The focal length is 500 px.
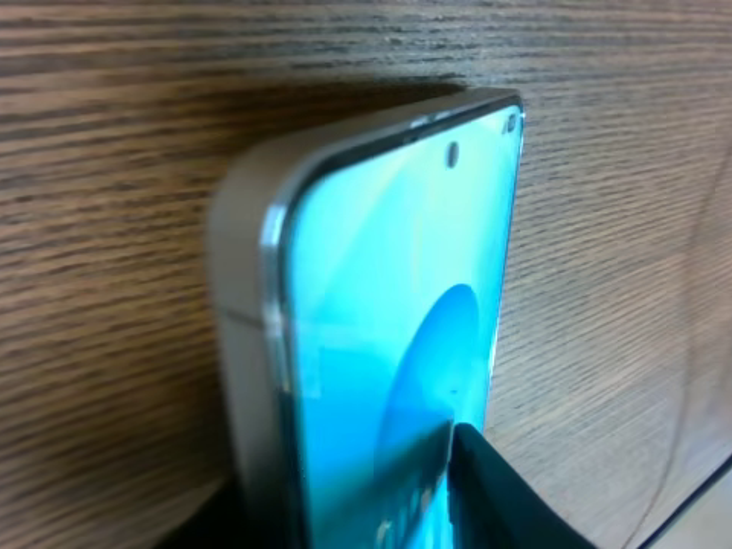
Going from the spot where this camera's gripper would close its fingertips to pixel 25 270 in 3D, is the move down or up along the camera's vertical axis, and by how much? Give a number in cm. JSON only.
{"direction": "up", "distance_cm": 3.5}

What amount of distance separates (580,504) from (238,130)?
0.199 metres

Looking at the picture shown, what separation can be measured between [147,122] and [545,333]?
0.110m

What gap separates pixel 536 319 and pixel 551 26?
0.070 metres

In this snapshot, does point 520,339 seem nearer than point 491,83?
No

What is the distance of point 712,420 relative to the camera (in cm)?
25.6

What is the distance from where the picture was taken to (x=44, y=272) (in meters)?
0.064

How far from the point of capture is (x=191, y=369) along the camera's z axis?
0.264 feet

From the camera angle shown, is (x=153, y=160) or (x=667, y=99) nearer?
(x=153, y=160)

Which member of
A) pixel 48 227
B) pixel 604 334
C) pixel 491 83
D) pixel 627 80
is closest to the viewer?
pixel 48 227

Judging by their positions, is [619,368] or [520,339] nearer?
[520,339]

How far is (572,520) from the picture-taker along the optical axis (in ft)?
0.653

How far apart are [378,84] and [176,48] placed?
31mm

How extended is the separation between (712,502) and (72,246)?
415mm

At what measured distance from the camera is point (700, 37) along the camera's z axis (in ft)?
0.405

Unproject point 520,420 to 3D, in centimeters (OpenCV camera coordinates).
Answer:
(4.6, 4.3, 14.5)

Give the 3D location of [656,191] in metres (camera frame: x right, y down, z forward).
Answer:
(0.083, -0.024, 0.139)

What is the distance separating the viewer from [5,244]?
0.061 meters

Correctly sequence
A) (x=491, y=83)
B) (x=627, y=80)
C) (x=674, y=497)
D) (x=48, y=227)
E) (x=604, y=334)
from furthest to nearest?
(x=674, y=497) → (x=604, y=334) → (x=627, y=80) → (x=491, y=83) → (x=48, y=227)

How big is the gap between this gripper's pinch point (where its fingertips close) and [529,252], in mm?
60

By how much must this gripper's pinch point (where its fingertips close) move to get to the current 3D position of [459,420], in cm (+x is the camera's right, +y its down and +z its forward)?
(1.7, -0.7, -0.4)

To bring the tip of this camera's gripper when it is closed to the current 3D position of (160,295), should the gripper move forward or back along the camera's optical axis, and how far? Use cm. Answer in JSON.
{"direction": "back", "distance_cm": 2.2}

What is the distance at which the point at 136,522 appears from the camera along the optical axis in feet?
0.280

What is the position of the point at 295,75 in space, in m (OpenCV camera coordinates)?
(-0.010, -0.029, 0.072)

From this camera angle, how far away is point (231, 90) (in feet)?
0.224

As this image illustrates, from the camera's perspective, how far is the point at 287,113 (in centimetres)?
7.3

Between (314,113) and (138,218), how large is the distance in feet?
0.098
